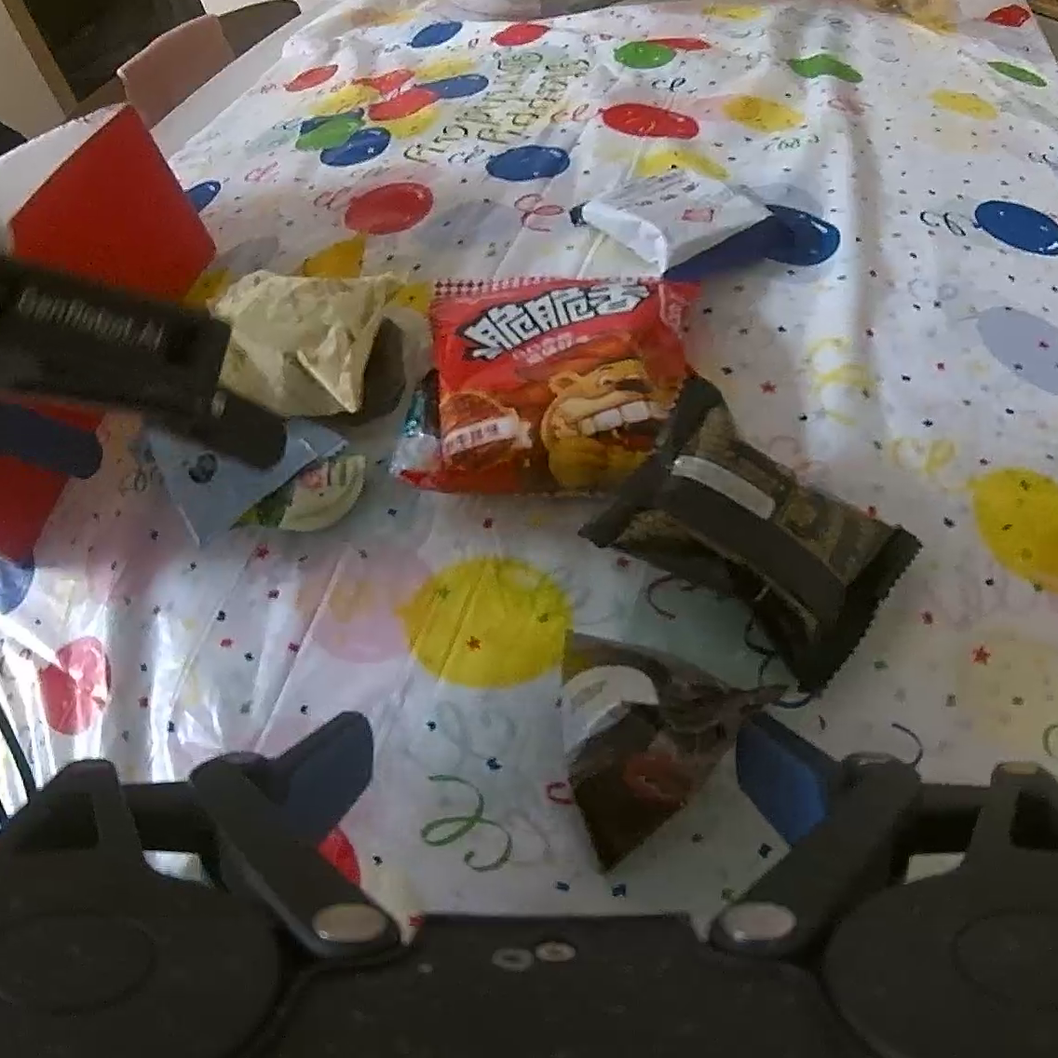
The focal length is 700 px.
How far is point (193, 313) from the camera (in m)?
0.128
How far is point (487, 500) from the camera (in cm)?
21.9
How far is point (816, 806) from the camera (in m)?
0.094
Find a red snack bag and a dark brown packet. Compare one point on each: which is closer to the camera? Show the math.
Red snack bag: pixel (560, 379), depth ≈ 19.9 cm
Dark brown packet: pixel (710, 509), depth ≈ 16.8 cm
Depths: 16.8 < 19.9
Answer: dark brown packet
